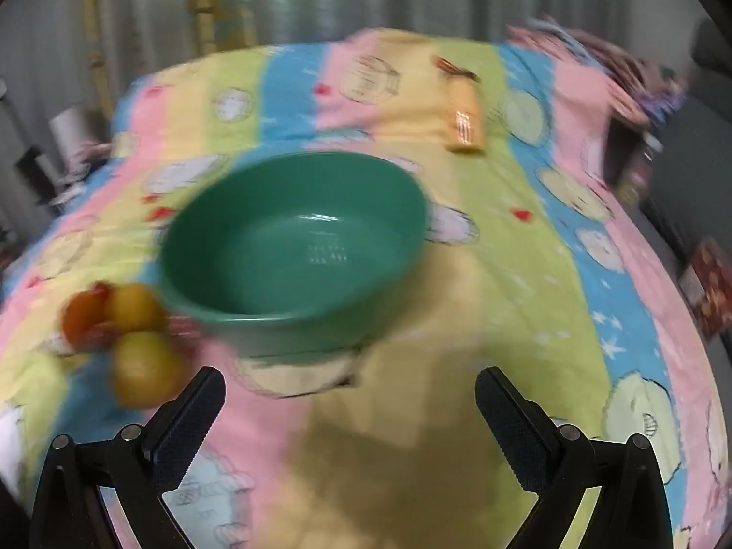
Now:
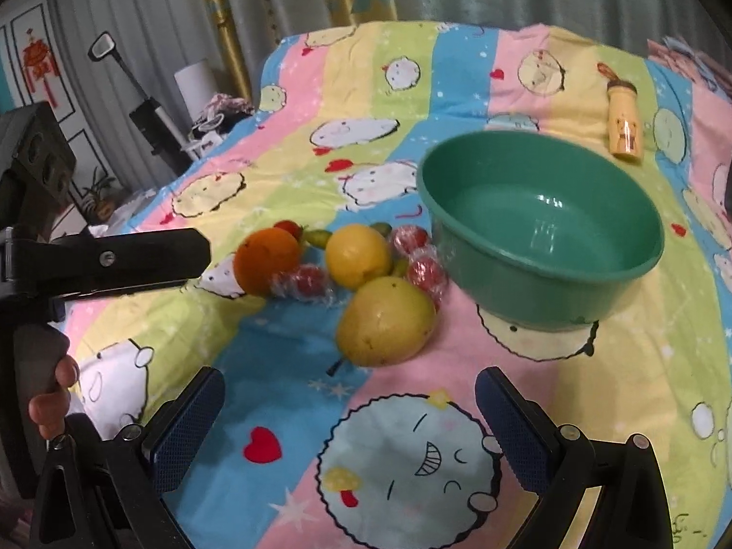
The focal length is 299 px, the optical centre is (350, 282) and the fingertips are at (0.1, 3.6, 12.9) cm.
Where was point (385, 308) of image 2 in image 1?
[127, 361]
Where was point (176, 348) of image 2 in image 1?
[38, 405]
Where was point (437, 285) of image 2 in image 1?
[192, 332]
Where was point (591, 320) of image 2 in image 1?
[349, 346]
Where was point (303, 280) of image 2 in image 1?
[103, 337]
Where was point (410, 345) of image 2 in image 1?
[154, 393]
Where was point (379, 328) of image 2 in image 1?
[128, 379]
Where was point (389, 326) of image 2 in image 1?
[133, 378]
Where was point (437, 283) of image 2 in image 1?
[192, 331]
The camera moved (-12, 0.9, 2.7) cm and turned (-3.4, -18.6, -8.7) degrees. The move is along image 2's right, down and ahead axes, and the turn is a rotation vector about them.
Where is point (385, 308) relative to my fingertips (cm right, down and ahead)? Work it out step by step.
In image 1: (127, 361)
Lens distortion: too large to triangulate
Depth by eye ≈ 17.4 cm
Right of the camera = (x - centre x) × depth / focal length = (385 - 350) × 17.4 / 299 = 2.0 cm
Down from the camera = (y - centre y) × depth / focal length = (308 - 282) × 17.4 / 299 = 1.5 cm
Offset = (right, down, depth) - fingertips = (2.0, 1.5, 17.4) - (0.1, 3.6, 12.9) = (1.9, -2.1, 4.5) cm
Would the fingertips close on that exact spot? no
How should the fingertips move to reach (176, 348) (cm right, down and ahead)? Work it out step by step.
In image 1: (38, 405)
Lens distortion: too large to triangulate
Depth by eye ≈ 24.0 cm
Right of the camera ≈ -16.2 cm
Down from the camera ≈ 6.2 cm
Offset = (right, down, depth) - fingertips = (-16.2, 6.2, 24.0) - (0.1, 3.6, 12.9) = (-16.3, 2.6, 11.1) cm
Would the fingertips close on that exact spot? no
